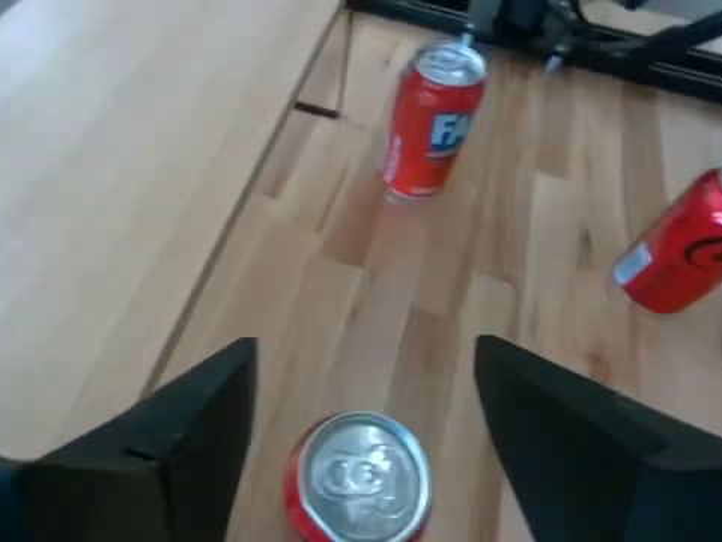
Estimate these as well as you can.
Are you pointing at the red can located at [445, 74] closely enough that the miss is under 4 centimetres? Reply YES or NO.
NO
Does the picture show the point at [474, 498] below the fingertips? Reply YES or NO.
YES
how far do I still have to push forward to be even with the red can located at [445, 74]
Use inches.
~11.4 inches
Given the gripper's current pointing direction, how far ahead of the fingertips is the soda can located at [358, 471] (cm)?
~6.2 centimetres
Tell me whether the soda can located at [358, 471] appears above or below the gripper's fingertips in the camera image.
below
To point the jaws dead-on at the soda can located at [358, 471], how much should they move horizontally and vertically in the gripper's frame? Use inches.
0.1 inches right; 3.4 inches down
